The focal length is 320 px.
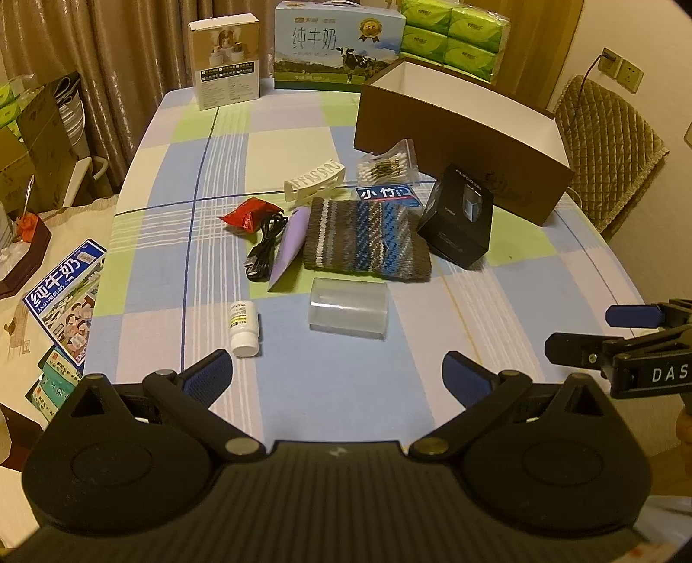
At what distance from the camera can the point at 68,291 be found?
477mm

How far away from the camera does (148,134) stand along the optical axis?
1.675 feet

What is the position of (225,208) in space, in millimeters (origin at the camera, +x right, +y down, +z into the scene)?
(-151, -91, 408)

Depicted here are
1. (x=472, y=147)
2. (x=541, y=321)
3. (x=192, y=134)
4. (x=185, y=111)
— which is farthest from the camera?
(x=185, y=111)

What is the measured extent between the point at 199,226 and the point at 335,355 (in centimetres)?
24.1

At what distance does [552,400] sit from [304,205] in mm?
376

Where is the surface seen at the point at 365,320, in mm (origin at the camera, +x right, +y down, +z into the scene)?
(24, 41, 299)

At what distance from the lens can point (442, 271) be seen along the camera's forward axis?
1.229 ft

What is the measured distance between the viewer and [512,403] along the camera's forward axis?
73 millimetres

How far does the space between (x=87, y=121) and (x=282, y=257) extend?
158.5 cm

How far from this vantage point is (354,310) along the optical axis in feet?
0.989

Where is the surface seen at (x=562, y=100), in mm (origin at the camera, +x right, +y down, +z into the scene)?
(760, -599, 777)

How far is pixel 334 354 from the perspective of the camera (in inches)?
11.83

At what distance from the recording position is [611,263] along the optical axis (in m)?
0.420

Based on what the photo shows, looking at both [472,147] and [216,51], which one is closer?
[472,147]

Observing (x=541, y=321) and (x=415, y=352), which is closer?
(x=415, y=352)

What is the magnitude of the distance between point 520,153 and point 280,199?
347 millimetres

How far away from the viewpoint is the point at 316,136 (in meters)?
0.529

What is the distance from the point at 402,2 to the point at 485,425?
0.898m

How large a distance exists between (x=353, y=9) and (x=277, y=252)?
56.0 centimetres

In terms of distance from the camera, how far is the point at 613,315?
198 mm

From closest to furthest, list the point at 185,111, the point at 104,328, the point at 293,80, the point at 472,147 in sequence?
the point at 104,328 < the point at 472,147 < the point at 185,111 < the point at 293,80

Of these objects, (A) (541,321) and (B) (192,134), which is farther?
(B) (192,134)
